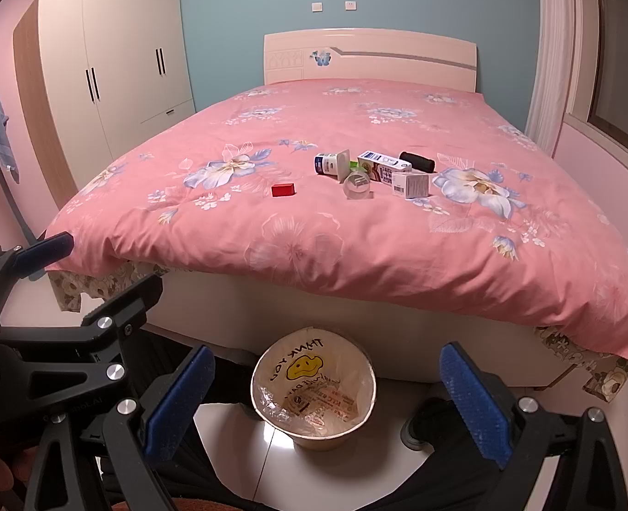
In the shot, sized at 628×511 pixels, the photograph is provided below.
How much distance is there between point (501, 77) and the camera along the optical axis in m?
1.558

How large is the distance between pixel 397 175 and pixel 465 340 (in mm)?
392

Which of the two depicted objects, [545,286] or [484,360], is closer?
[545,286]

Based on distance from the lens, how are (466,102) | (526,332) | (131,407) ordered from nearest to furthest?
(131,407), (526,332), (466,102)

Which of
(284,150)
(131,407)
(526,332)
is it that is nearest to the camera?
(131,407)

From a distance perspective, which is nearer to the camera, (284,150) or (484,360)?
(484,360)

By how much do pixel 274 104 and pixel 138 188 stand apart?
0.938 metres

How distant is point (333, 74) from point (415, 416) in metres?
2.367

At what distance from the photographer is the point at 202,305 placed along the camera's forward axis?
0.709m

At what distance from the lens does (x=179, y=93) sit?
7.303 feet

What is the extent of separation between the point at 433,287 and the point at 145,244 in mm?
513

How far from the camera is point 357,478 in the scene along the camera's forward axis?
55.2 cm

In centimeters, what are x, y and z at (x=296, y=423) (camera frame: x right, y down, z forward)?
(-3.5, 30.3, 44.5)

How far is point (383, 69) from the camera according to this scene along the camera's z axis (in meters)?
1.865

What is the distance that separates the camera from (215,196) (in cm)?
54.5

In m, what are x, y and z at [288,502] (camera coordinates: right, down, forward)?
(-0.074, 0.627, 0.510)

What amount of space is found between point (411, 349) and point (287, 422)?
1.108 ft

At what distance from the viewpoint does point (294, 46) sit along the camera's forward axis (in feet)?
6.215

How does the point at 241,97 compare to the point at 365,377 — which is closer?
the point at 365,377

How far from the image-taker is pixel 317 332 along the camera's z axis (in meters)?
0.599

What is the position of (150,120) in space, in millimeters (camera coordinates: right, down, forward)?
(-1449, -1203, 1977)

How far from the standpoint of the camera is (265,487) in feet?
1.786

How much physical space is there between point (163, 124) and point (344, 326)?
8.328 ft
